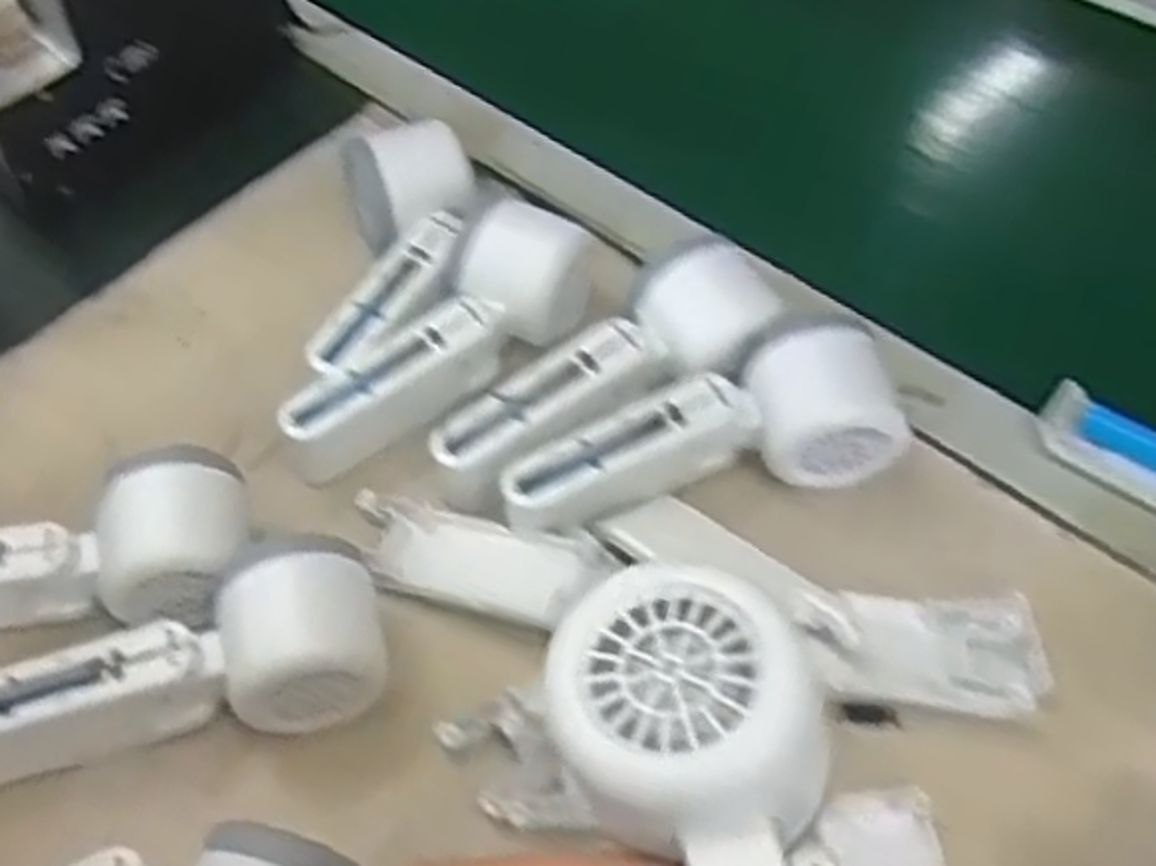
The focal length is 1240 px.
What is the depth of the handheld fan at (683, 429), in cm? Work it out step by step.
Edge pixels: (501, 480), (906, 423)
Physical size ≈ 16.8 cm
Size in the image = √((906 - 501)² + (480 - 423)²) = 409 px
Depth = focal length · physical size / size in the image = 1240 · 16.8 / 409 = 50.9 cm
